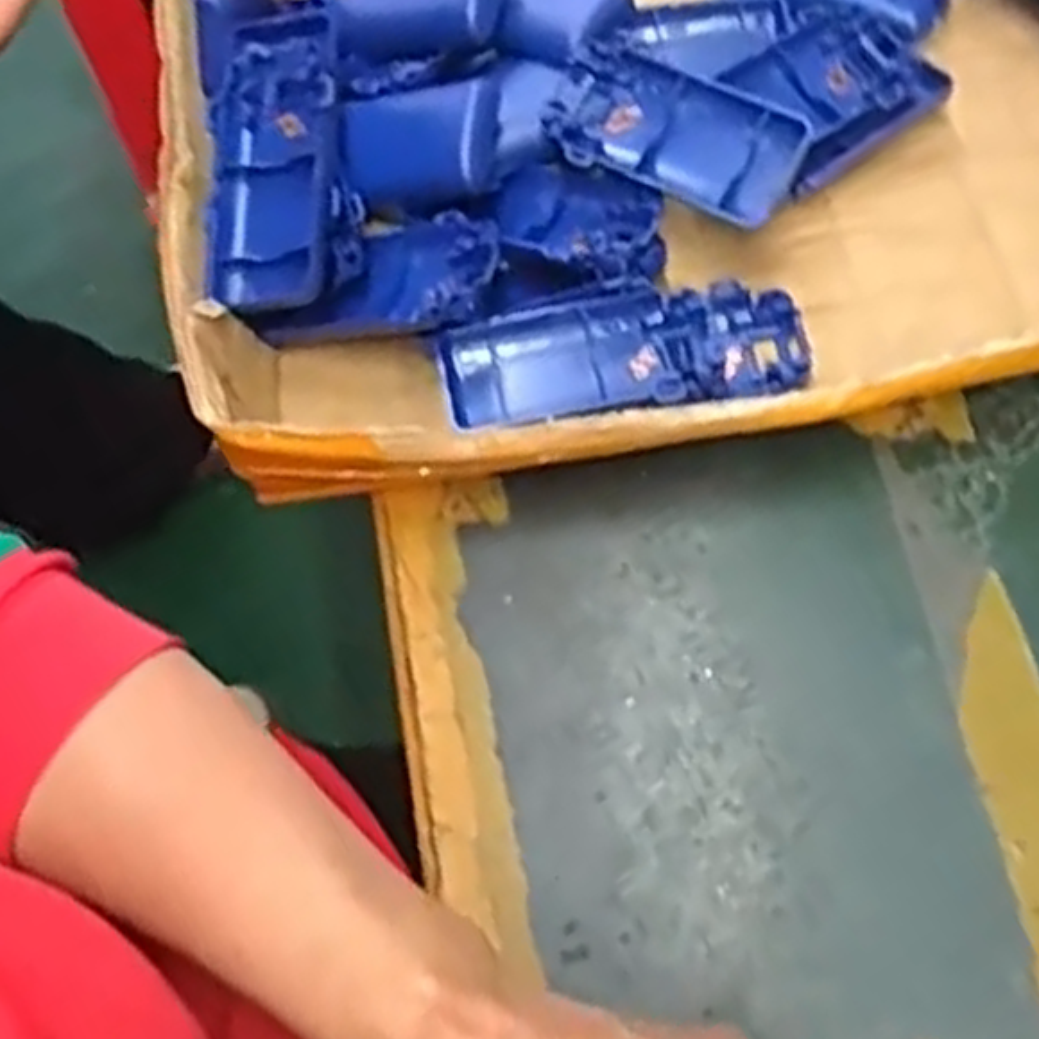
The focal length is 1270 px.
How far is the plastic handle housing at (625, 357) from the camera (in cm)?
44.6
